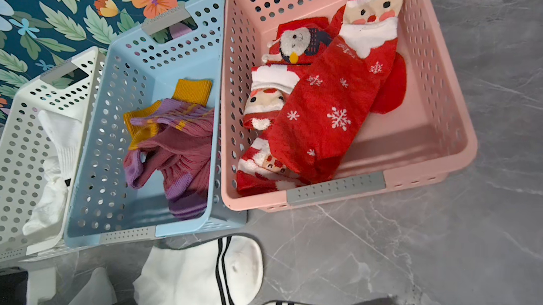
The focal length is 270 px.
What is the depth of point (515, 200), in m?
0.24
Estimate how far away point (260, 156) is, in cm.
27.8
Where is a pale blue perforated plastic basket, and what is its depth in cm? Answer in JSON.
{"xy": [114, 213], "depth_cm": 37.1}
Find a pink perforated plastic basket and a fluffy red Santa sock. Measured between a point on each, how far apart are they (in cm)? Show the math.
Pink perforated plastic basket: pixel (415, 143), depth ~ 28.1 cm
Fluffy red Santa sock: pixel (327, 106), depth ~ 27.8 cm
Gap in the image plane ~ 9.8 cm
Depth gap = 28.1 - 27.8 = 0.3 cm
Total distance = sqrt(gap in the image plane**2 + depth gap**2) = sqrt(9.8**2 + 0.3**2) = 9.8 cm
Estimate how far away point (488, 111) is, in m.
0.27
